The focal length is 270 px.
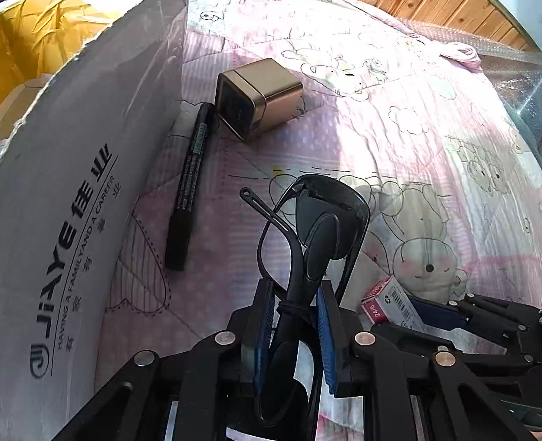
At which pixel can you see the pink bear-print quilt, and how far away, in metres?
(403, 132), 0.270 metres

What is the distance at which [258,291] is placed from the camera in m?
0.11

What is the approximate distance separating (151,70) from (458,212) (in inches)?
12.23

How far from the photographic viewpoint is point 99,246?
0.12 m

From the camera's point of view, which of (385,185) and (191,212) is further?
(385,185)

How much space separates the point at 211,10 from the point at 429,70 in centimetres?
39.6

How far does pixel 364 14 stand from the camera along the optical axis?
15.72 inches

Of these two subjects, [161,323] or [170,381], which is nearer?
[170,381]

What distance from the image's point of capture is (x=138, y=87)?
110 mm

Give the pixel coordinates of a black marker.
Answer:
(190,180)

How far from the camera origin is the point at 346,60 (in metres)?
0.30

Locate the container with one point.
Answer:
[56,202]

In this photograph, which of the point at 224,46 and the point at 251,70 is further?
the point at 224,46

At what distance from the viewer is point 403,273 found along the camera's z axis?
200 millimetres

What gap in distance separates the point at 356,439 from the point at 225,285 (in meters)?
0.15

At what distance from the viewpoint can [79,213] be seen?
0.306ft

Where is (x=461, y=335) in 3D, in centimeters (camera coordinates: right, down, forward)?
(18.2, 11.4, 19.2)

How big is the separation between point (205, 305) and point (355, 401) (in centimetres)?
12.6

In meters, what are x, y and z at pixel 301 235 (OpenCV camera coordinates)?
(0.015, 0.007, 0.128)

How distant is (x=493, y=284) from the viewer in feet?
0.74

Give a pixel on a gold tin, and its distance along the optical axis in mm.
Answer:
(257,97), 173 mm
